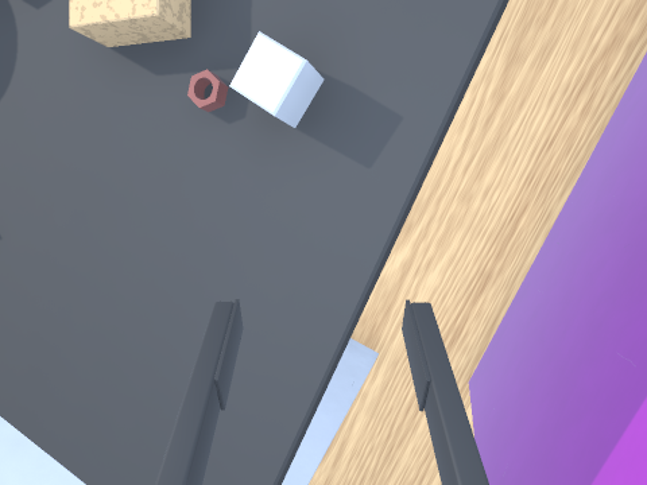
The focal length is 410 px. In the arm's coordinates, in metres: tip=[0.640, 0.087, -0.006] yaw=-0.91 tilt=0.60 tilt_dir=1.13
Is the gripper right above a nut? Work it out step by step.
Nut: pixel (201, 86)
Spot straight below the gripper: (367, 281)
Error right in the picture: about -0.100 m
Error up in the picture: about 0.112 m
Picture right, in the arm's axes = (cos(yaw), sin(yaw)) = (cos(-0.91), sin(-0.91)) = (0.614, -0.790)
Picture up, in the arm's axes = (-sin(yaw), cos(yaw)) = (0.790, 0.614)
Move = error right * picture right + error up * picture up = -0.100 * (0.614, -0.790) + 0.112 * (0.790, 0.614) = (0.027, 0.148) m
New position = tip + move = (0.640, 0.087) + (0.027, 0.148) = (0.667, 0.235) m
Distance to move = sqrt(0.027^2 + 0.148^2) = 0.150 m
Lined up (within 0.02 m)? 0.150 >= 0.02, so no
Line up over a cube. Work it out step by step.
Cube: pixel (276, 80)
Spot straight below the gripper: (367, 281)
Error right in the picture: about -0.040 m
Error up in the picture: about 0.102 m
Picture right, in the arm's axes = (cos(yaw), sin(yaw)) = (cos(-0.91), sin(-0.91)) = (0.614, -0.790)
Picture up, in the arm's axes = (-sin(yaw), cos(yaw)) = (0.790, 0.614)
Move = error right * picture right + error up * picture up = -0.040 * (0.614, -0.790) + 0.102 * (0.790, 0.614) = (0.056, 0.094) m
New position = tip + move = (0.640, 0.087) + (0.056, 0.094) = (0.696, 0.181) m
Distance to move = sqrt(0.056^2 + 0.094^2) = 0.109 m
Lined up to begin with (within 0.02 m)? 0.109 >= 0.02, so no
